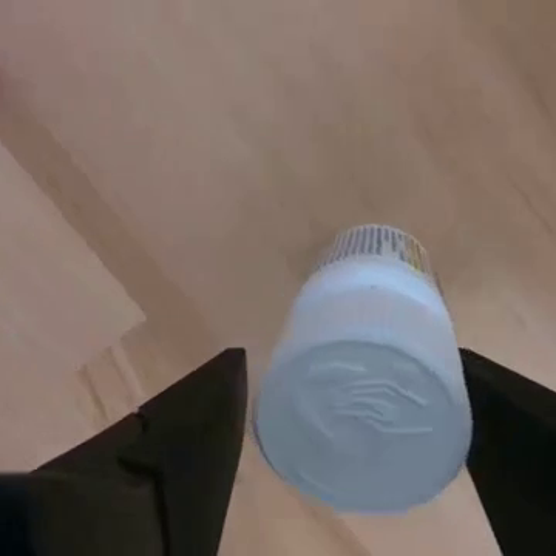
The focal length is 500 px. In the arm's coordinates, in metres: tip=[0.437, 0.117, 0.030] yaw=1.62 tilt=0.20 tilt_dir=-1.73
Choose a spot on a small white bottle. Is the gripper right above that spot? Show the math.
Small white bottle: at (362, 410)
Spot straight below the gripper: (351, 367)
Error right in the image ≈ 0.004 m
Error up in the image ≈ 0.008 m, after correcting for the viewing angle (in raw pixels, the point is below the landing spot)
Image right, in the arm's axes = (cos(yaw), sin(yaw)) = (cos(1.62), sin(1.62)) = (-0.049, 0.999)
Image up, in the arm's axes = (-sin(yaw), cos(yaw)) = (-0.999, -0.049)
Move = error right × image right + error up × image up = 0.004 × (-0.049, 0.999) + 0.008 × (-0.999, -0.049) = (-0.008, 0.004) m
New position = tip + move = (0.437, 0.117) + (-0.008, 0.004) = (0.429, 0.121) m
Distance to move = √((-0.008)² + 0.004²) = 0.009 m
Lined up (within 0.02 m)? 0.009 < 0.02, so yes
